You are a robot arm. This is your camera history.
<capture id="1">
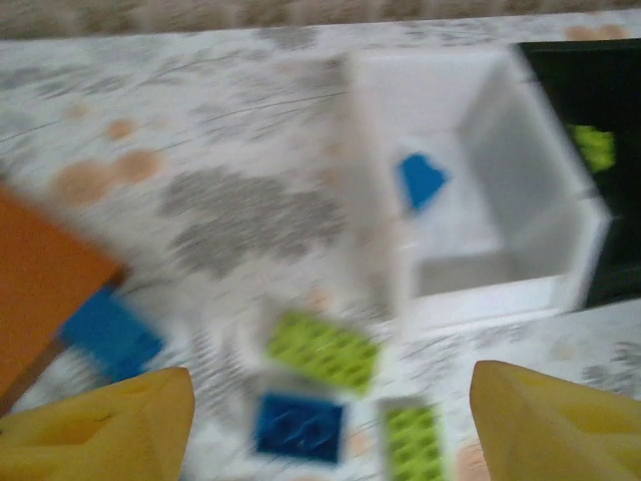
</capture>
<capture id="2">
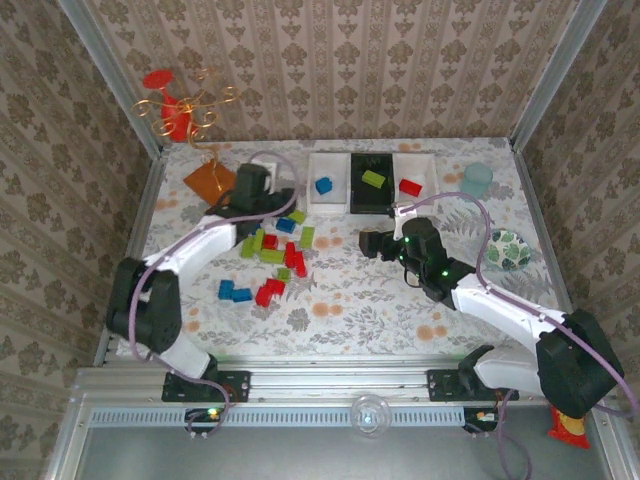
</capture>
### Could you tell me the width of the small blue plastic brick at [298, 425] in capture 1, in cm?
3.0 centimeters

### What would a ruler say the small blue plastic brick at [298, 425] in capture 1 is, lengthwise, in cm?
4.6 centimeters

